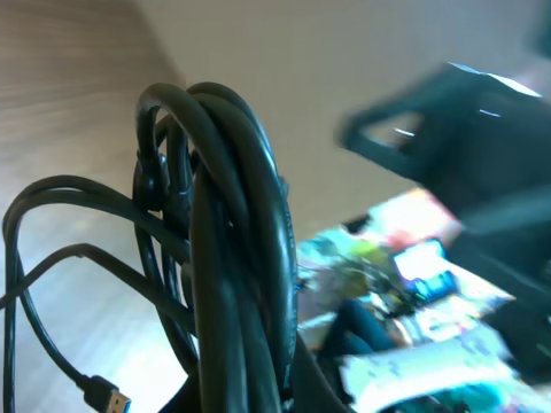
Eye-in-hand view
Q1. What is the depth value of the surface at (261,53) in mm?
A1. 829

Q2. Please verify whether the lens is less than 30 millimeters from the surface at (242,348). Answer yes or no.
A2. no

Q3. I want to know how far the surface at (417,312) is from the camera. (Unit: mm)
A3. 2317

Q4. Does the surface at (209,30) fall at a range of less than 400 millimeters from the camera? Answer yes or no.
A4. no

Q5. How far is the surface at (4,395) away from the surface at (261,53) in mm?
A5. 762

Q6. Give the depth of the surface at (4,395) relative to the camera. (Unit: mm)
A6. 261

